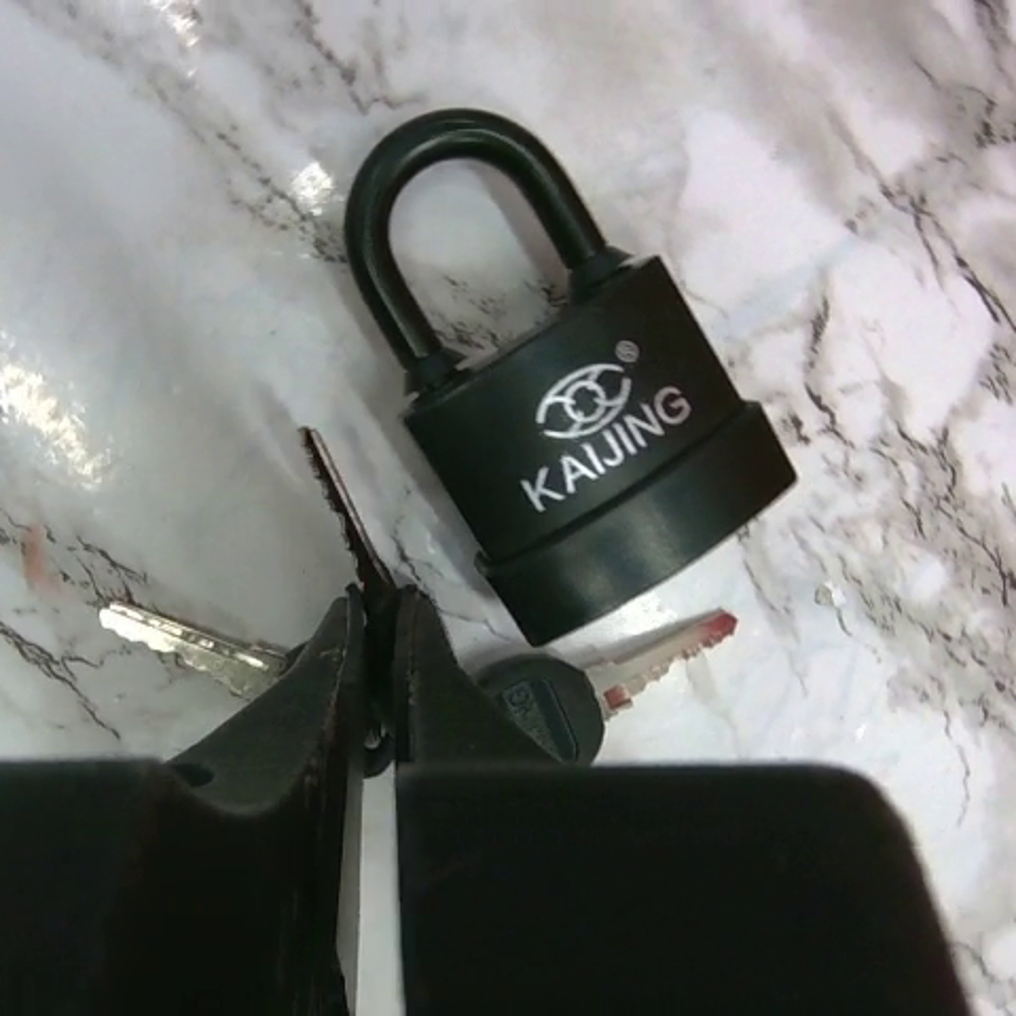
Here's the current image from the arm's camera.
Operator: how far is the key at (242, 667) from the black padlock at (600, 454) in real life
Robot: Approx. 8.1cm
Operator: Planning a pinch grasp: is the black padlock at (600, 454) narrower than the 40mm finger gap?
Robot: No
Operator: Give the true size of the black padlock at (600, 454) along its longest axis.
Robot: Approx. 8.7cm
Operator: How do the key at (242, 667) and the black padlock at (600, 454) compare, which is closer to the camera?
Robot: The black padlock
